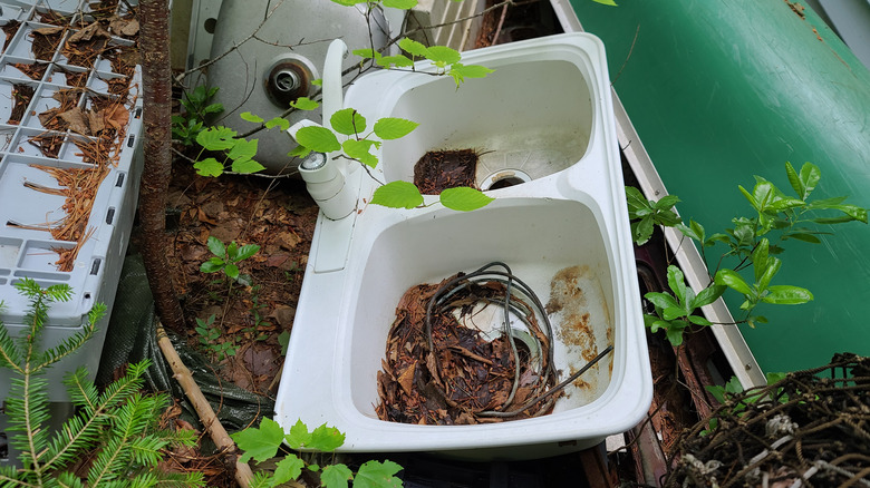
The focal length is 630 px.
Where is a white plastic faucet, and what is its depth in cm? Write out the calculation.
Location: (325, 164)
Endpoints: (329, 217), (336, 39)
Apparent span = sqrt((336 - 329)^2 + (217 - 39)^2) = 178 px
True span: about 26.4 cm
Depth = focal length * true span / apparent span = 630 * 26.4 / 178 = 93.4 cm
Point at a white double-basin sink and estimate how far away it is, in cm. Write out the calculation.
Location: (512, 231)
Endpoints: (382, 451), (582, 33)
Apparent span = sqrt((582 - 382)^2 + (451 - 33)^2) = 463 px
True span: about 75.8 cm
Depth = focal length * true span / apparent span = 630 * 75.8 / 463 = 103.1 cm
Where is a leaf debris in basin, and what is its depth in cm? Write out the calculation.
Location: (467, 354)
Endpoints: (378, 379), (550, 330)
Apparent span = sqrt((550 - 378)^2 + (379 - 330)^2) = 179 px
True span: about 30.0 cm
Depth = focal length * true span / apparent span = 630 * 30.0 / 179 = 105.6 cm
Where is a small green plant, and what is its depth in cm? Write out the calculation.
Location: (740, 250)
Endpoints: (646, 294), (844, 198)
Apparent span = sqrt((844 - 646)^2 + (294 - 198)^2) = 220 px
True span: about 33.7 cm
Depth = focal length * true span / apparent span = 630 * 33.7 / 220 = 96.5 cm
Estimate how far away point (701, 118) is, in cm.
123.1
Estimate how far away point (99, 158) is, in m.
0.876
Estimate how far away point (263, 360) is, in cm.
110.5
